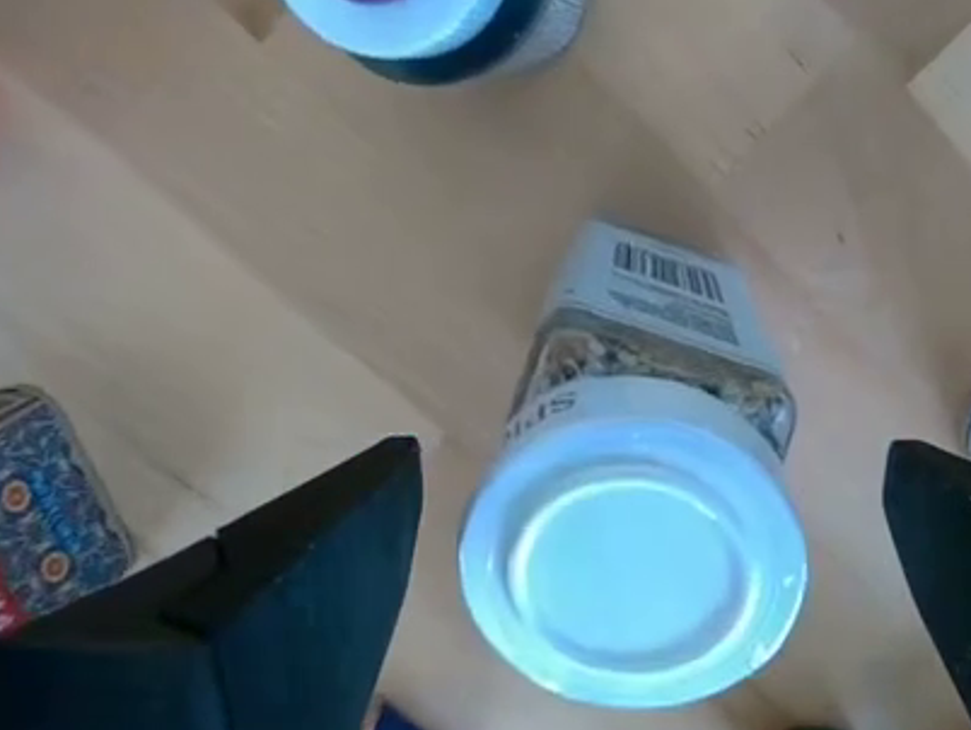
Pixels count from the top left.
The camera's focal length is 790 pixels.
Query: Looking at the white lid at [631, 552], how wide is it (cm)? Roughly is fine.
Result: Around 4 centimeters across.
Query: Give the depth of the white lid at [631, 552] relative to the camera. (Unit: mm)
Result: Roughly 97 millimeters from the viewpoint.
